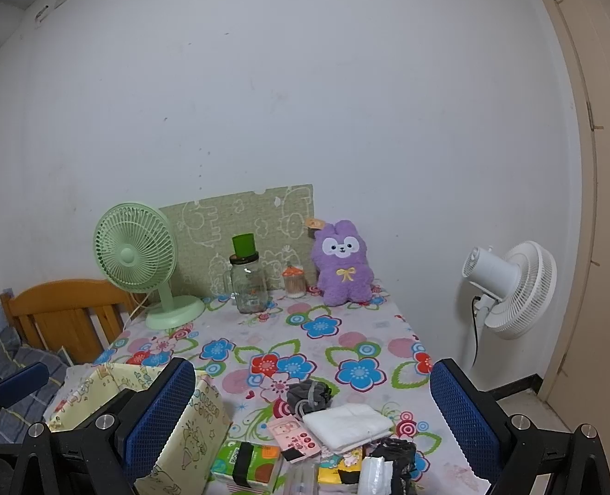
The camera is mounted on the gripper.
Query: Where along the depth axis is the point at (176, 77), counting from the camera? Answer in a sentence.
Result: The photo places the point at (176, 77) at a depth of 65.4 cm.
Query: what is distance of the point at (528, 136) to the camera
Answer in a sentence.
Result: From the lens, the point at (528, 136) is about 69.6 cm away.
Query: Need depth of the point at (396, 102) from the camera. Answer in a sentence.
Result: Relative to the camera, the point at (396, 102) sits at a depth of 68.9 cm.
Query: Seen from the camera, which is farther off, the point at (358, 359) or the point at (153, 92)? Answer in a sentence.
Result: Of the point at (358, 359) and the point at (153, 92), the camera is farther from the point at (153, 92).
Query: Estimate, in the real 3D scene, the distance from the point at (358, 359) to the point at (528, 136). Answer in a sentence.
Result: The distance of the point at (358, 359) from the point at (528, 136) is about 92.3 cm.
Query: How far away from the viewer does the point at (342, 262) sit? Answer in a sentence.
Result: The point at (342, 262) has a depth from the camera of 67.1 cm.
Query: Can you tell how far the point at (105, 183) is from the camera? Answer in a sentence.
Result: The point at (105, 183) appears at a camera distance of 72.1 cm.
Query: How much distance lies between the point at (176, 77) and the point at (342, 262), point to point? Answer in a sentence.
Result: The segment joining the point at (176, 77) and the point at (342, 262) has a length of 70.4 cm.
